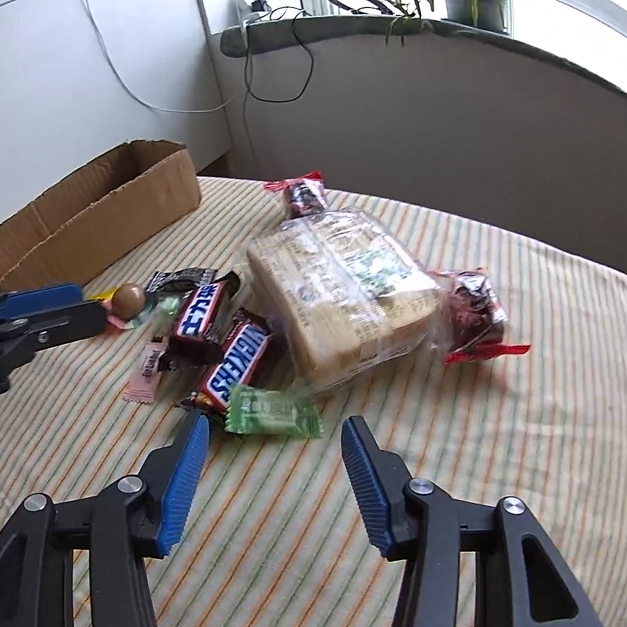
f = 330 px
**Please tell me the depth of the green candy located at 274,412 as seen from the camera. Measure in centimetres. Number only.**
15.6

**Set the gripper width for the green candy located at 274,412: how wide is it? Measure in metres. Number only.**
0.022

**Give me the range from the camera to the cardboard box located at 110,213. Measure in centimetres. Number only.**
23.7

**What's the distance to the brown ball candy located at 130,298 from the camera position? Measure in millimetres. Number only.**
221

